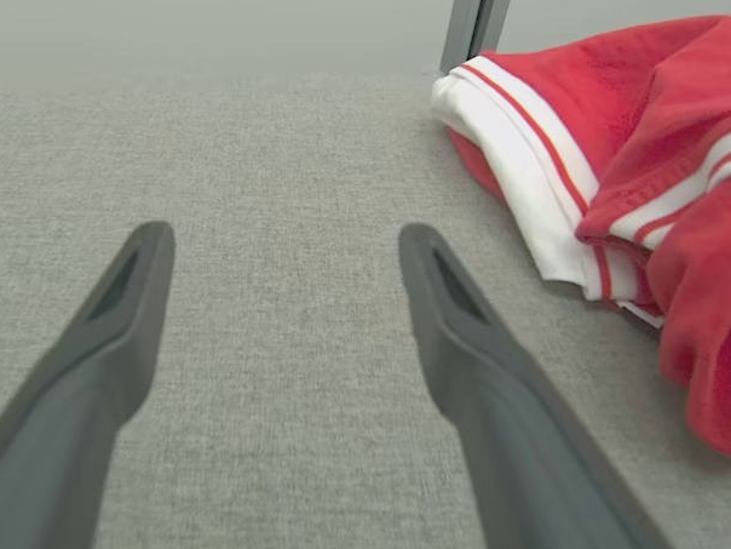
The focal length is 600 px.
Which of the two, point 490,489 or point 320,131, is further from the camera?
point 320,131

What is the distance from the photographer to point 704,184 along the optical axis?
7.04 inches

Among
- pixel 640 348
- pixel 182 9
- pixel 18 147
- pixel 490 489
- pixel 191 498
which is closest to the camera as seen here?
pixel 490 489

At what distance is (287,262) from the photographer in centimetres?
22.9

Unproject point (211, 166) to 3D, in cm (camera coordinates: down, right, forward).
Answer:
(-5.1, -7.3, 27.2)

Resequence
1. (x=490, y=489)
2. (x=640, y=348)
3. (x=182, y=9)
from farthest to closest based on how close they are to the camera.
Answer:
(x=182, y=9)
(x=640, y=348)
(x=490, y=489)

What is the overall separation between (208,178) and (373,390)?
13.1 centimetres

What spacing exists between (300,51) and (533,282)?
1.685ft

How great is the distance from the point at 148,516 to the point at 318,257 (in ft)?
0.361

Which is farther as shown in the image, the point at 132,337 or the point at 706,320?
the point at 706,320

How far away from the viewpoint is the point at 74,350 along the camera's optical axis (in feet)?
0.240

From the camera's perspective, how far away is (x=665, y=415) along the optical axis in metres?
0.203

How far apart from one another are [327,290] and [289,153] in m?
0.099

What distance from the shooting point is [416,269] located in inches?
3.82

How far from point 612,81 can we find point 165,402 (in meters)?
0.224

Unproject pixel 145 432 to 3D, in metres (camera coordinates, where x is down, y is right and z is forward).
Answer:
(0.046, -0.065, 0.174)

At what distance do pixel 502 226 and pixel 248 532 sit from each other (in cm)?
16.2

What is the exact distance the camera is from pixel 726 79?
192mm

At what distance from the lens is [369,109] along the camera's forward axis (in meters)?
0.342

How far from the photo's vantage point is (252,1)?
0.612 m

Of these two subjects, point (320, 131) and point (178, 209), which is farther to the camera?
point (320, 131)

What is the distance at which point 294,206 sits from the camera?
25.6 centimetres

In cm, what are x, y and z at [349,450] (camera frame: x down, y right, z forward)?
(5.1, -0.5, 17.9)
